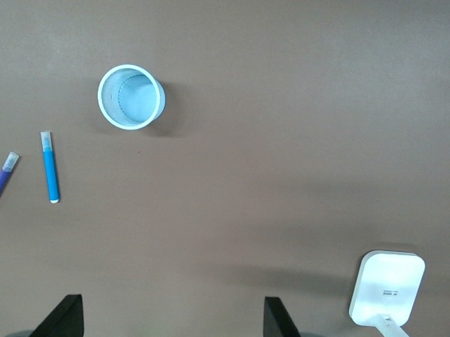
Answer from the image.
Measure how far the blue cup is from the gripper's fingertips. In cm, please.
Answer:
44.0 cm
